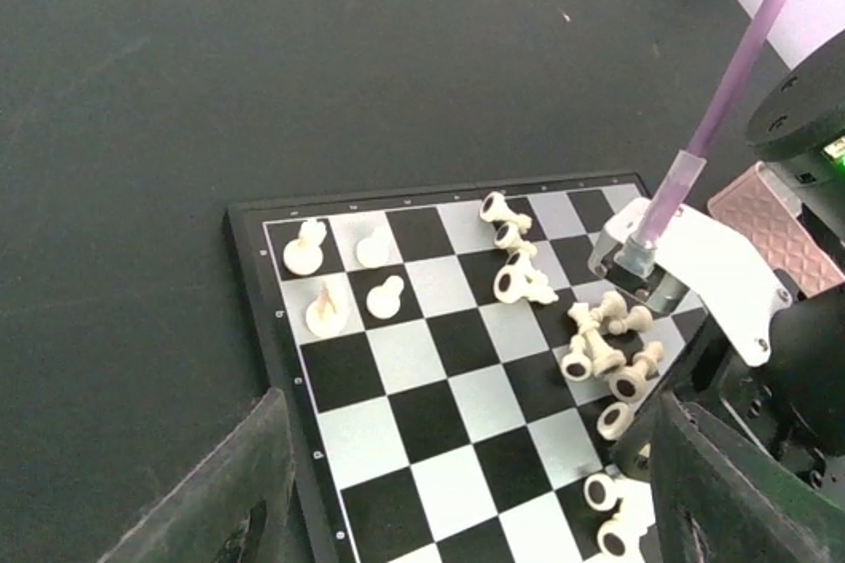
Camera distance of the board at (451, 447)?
roughly 27.6cm
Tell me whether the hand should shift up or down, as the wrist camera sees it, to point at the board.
down
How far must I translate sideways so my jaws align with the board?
1.0cm left
